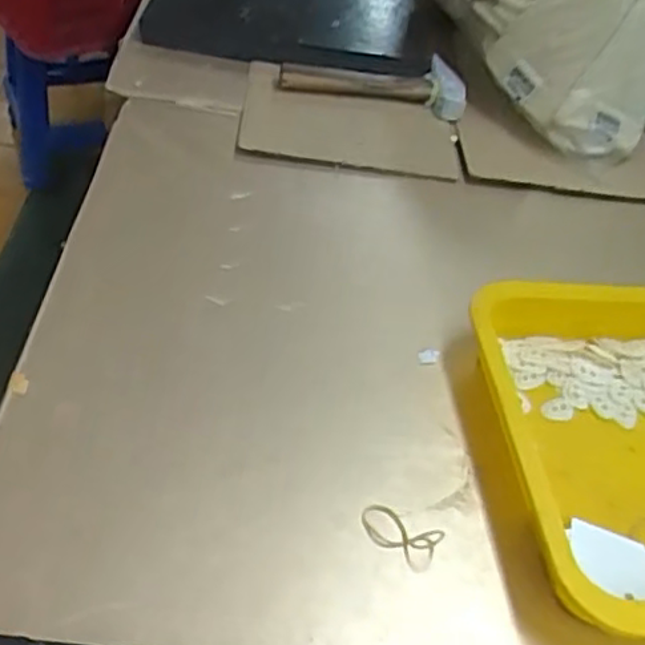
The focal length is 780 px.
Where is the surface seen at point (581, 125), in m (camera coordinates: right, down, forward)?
(0.242, -0.183, 0.744)

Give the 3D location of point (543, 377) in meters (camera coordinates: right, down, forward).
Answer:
(0.154, 0.038, 0.549)

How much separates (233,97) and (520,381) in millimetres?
419

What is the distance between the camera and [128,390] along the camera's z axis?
19.98 inches

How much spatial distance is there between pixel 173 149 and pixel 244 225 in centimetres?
11.9

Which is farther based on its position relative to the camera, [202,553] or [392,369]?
[392,369]

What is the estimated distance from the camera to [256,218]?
631 mm

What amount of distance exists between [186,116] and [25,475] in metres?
0.378

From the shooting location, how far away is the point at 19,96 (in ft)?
5.867

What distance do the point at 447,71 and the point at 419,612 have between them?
1.834 feet

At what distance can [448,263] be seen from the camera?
2.037 ft

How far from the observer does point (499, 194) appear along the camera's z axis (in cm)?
71.0

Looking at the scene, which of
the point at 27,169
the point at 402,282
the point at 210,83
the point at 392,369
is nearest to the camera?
the point at 392,369

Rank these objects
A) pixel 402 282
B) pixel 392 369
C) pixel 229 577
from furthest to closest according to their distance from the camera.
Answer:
pixel 402 282 → pixel 392 369 → pixel 229 577

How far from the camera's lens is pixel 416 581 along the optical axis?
427mm

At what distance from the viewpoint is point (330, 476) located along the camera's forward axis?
469 mm

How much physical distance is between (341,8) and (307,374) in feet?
1.633

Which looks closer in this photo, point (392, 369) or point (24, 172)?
point (392, 369)

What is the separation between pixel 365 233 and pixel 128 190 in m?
0.204

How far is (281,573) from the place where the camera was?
0.415 metres

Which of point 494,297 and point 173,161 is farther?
point 173,161

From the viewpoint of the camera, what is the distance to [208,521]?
0.435m

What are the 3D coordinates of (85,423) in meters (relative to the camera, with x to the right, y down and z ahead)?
(-0.147, 0.063, 0.480)
